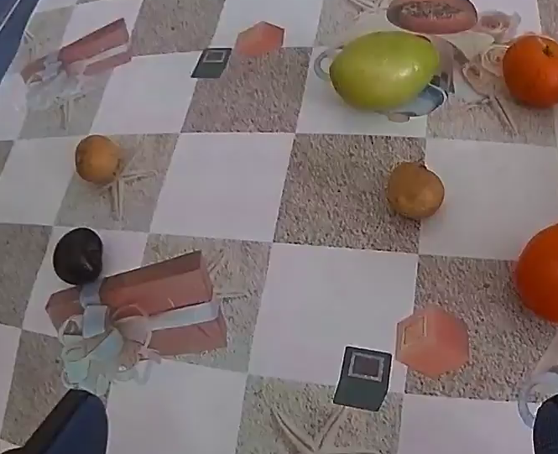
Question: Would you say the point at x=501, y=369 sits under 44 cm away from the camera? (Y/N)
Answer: Y

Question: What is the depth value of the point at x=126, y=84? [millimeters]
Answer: 312 mm

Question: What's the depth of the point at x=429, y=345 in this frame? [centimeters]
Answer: 20.0 cm

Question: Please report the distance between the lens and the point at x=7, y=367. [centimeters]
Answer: 24.6 cm

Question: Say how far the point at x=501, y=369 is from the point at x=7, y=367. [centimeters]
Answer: 24.6 cm

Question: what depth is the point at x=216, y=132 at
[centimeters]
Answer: 27.6 cm

